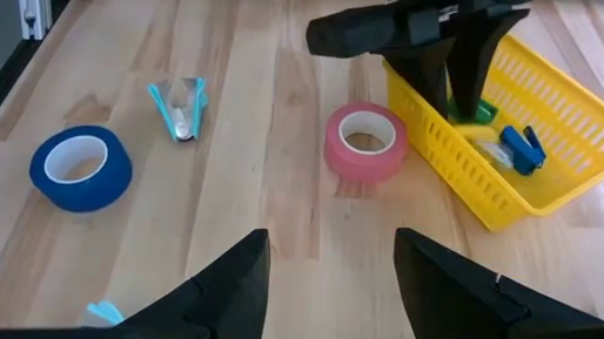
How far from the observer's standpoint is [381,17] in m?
0.205

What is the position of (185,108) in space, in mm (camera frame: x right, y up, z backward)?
(-98, 51, -324)

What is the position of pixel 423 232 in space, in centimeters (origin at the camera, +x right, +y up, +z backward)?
(8.4, -4.4, -26.2)

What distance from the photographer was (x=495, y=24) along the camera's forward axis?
23.7cm

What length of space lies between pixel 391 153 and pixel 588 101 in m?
0.140

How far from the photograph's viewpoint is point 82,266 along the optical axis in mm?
244

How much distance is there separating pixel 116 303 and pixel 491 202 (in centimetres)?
24.5

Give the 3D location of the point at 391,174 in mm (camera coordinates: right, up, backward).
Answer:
(67, -4, -285)

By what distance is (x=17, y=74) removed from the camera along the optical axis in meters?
0.349

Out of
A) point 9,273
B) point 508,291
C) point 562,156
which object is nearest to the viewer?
point 508,291

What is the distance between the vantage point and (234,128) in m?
0.315

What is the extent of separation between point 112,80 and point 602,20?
50.8 centimetres

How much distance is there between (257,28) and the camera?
0.395m

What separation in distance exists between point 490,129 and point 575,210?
0.085 m

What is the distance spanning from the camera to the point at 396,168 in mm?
286

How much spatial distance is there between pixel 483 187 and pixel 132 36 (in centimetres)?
34.8

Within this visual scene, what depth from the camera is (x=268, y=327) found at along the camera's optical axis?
8.81 inches

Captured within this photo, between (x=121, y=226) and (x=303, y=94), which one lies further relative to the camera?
(x=303, y=94)

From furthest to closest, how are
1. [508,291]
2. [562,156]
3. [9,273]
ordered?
[562,156] → [9,273] → [508,291]

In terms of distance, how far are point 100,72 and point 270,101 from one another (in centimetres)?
16.1

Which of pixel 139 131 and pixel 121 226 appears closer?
pixel 121 226

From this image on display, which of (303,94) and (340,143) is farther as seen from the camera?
(303,94)

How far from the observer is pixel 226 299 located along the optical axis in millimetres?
66
